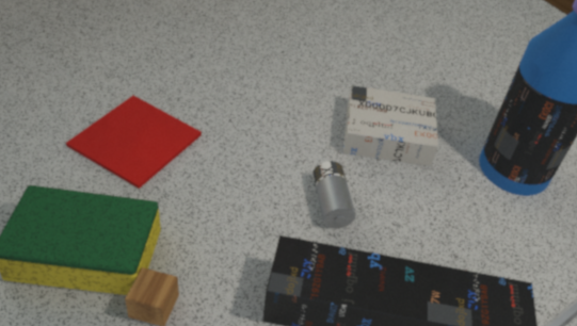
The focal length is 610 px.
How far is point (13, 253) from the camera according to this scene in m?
0.414

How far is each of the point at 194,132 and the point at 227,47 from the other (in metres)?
0.135

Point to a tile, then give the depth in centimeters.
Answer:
(134, 141), 53.1 centimeters

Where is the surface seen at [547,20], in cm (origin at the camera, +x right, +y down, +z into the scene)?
(32.3, -17.7, 73.6)

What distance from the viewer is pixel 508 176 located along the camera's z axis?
520mm

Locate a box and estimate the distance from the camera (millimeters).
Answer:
(390,126), 537 millimeters

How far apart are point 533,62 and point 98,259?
0.342 meters

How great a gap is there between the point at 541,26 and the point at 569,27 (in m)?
0.318

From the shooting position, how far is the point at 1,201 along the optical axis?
0.483 meters

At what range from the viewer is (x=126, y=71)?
1.962ft

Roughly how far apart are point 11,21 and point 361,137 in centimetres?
37.4

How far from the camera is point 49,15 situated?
25.53 inches

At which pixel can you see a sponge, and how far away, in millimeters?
[77, 240], 424 millimeters

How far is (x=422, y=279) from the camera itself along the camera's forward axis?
414 millimetres

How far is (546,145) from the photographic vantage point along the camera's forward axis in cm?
48.3

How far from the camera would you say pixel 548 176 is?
0.515 meters

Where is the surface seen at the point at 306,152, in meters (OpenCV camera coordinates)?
(0.017, -0.009, 0.544)
